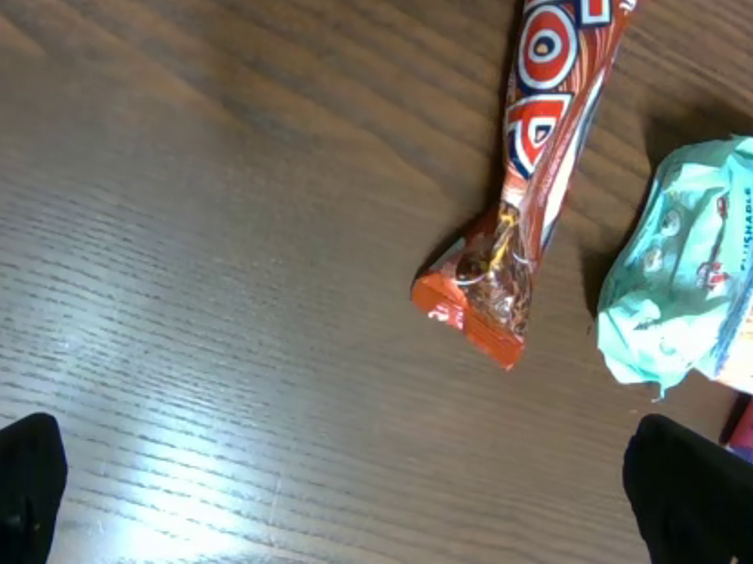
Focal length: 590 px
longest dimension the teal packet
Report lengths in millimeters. 113 mm
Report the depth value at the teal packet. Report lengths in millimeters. 242 mm
